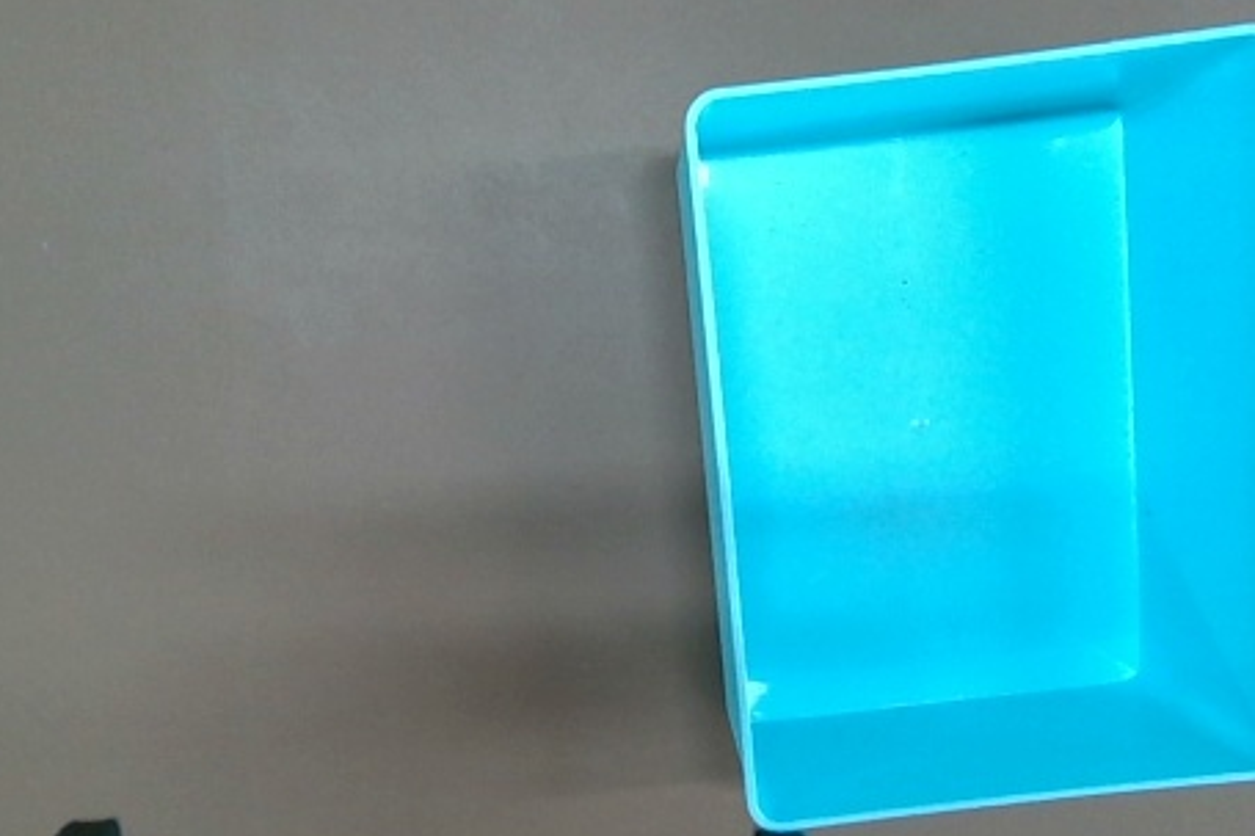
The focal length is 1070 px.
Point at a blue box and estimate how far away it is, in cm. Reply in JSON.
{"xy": [991, 285], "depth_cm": 53.4}
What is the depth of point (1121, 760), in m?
0.48
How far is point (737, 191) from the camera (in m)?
0.53
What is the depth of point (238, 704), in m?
0.57
